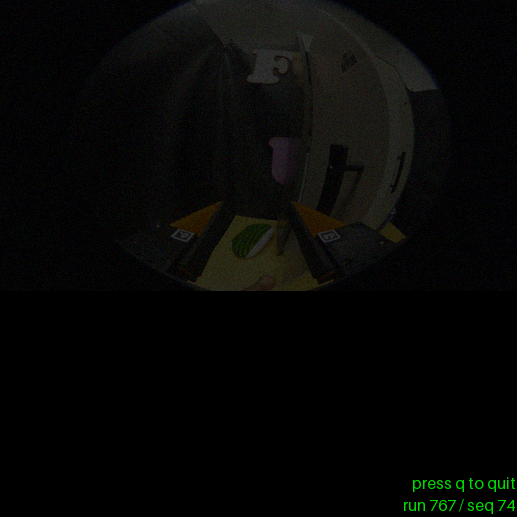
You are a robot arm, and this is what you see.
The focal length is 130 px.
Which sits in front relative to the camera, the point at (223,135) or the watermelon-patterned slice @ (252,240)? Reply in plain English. Of the point at (223,135) and the watermelon-patterned slice @ (252,240), the shallower in depth is the watermelon-patterned slice @ (252,240).
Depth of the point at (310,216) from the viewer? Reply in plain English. The point at (310,216) lies at roughly 9.8 cm from the camera.
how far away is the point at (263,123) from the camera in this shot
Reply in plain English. In this image, the depth of the point at (263,123) is roughly 66.6 cm.
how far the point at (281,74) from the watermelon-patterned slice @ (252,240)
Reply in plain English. The distance of the point at (281,74) from the watermelon-patterned slice @ (252,240) is about 92.4 cm.
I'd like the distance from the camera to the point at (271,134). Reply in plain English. The depth at the point at (271,134) is 67.2 cm.
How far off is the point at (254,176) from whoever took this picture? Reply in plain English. As far as I can tell, the point at (254,176) is 71.5 cm from the camera.
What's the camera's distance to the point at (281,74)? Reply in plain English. Measured from the camera, the point at (281,74) is 59.9 cm away.
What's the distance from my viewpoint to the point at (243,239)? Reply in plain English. The point at (243,239) has a depth from the camera of 41.3 cm.
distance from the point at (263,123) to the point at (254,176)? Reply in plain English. The real-world distance between the point at (263,123) and the point at (254,176) is approximately 33.7 cm.
